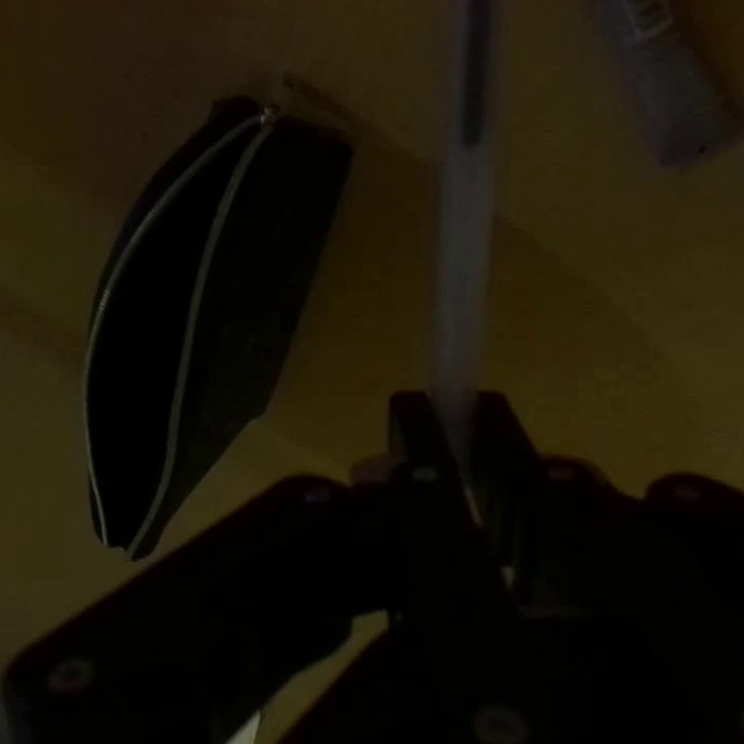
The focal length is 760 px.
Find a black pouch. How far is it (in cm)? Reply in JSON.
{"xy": [223, 234], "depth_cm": 23.9}
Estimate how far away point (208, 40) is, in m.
0.296
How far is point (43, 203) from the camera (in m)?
0.370
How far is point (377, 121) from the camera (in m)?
0.298
